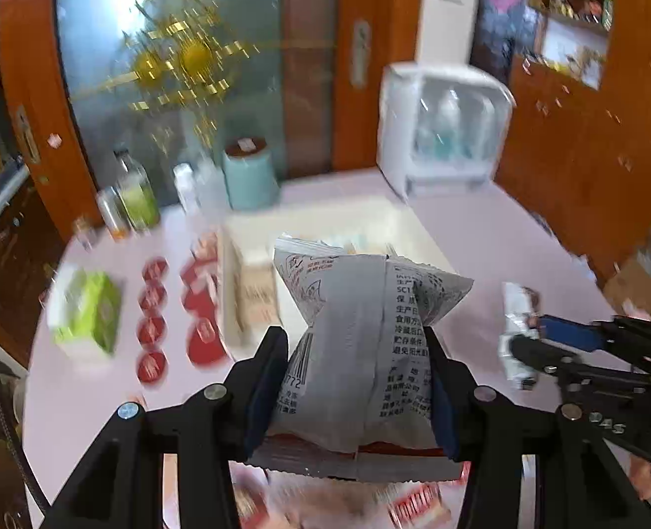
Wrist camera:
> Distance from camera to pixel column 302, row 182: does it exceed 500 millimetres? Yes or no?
Yes
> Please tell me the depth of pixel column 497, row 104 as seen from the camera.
51.4 centimetres
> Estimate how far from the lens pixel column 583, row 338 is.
15.5 centimetres
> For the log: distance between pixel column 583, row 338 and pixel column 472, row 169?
53.5 centimetres
